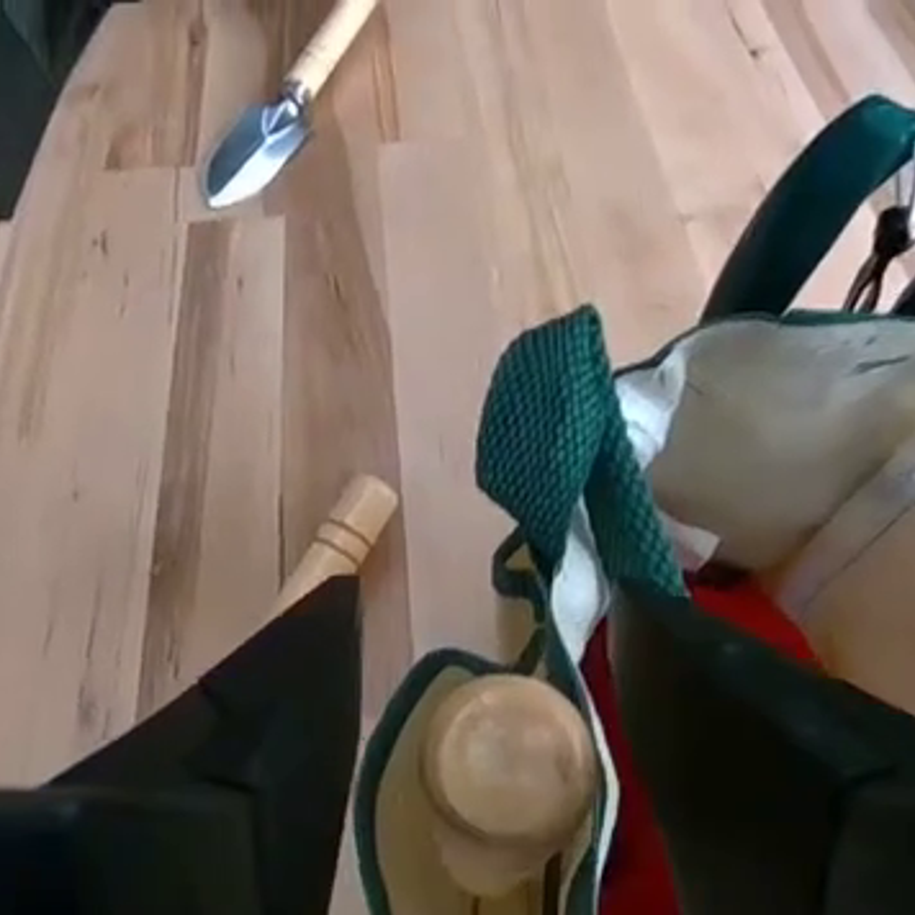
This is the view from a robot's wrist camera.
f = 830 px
The wooden tool handle at (x=330, y=52) lies roughly 40 centimeters from the fingertips.
From the current fingertip position, the wooden-handled trowel is reached by moving 9 centimeters left, 6 centimeters up and 34 centimeters forward.
